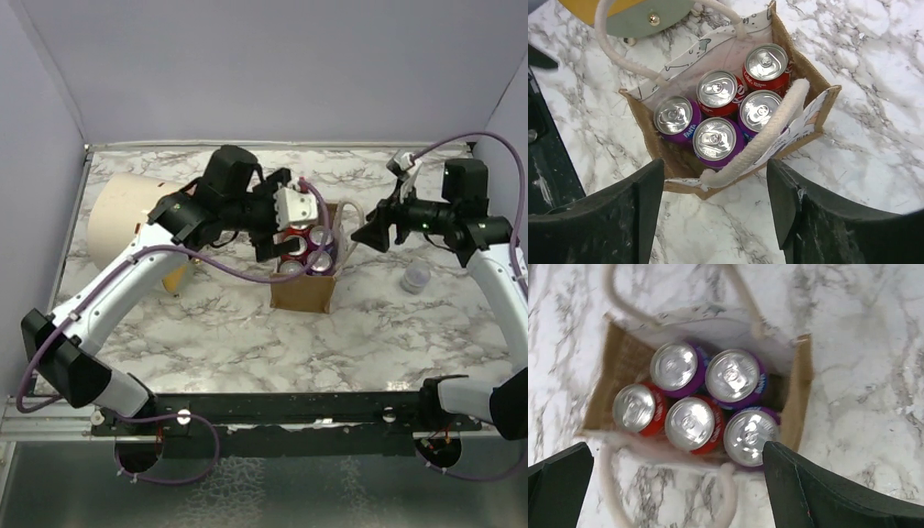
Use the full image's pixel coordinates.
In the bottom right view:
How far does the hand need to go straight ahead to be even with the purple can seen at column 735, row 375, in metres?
0.142
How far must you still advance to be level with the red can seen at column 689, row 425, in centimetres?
11.1
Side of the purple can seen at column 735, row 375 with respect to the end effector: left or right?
right
